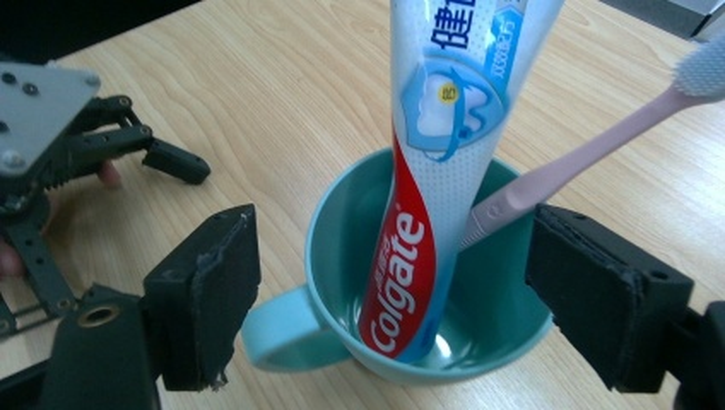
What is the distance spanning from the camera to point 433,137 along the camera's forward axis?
0.108m

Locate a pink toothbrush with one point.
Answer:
(589, 144)

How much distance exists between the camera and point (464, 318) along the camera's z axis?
0.203 m

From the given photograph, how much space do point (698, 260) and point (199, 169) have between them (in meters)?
0.319

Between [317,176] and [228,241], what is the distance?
0.191 meters

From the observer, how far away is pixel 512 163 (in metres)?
0.265

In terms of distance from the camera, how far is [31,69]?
154 mm

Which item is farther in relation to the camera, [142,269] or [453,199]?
[142,269]

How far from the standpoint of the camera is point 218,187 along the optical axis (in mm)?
267

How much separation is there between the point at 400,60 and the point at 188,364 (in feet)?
0.300

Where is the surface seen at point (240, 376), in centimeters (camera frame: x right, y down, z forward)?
(-6.6, 9.3, 19.9)

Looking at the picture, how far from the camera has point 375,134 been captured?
0.286m

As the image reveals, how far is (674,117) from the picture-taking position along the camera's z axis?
0.280 meters

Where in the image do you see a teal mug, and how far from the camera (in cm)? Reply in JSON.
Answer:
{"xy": [489, 308], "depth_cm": 17.8}

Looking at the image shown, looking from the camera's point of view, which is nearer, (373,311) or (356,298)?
(373,311)

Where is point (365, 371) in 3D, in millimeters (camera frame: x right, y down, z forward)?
(2, 89, 198)

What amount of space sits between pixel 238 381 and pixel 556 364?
0.169 meters

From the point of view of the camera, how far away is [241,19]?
1.245ft

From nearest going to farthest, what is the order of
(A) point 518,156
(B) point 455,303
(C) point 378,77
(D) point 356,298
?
1. (D) point 356,298
2. (B) point 455,303
3. (A) point 518,156
4. (C) point 378,77
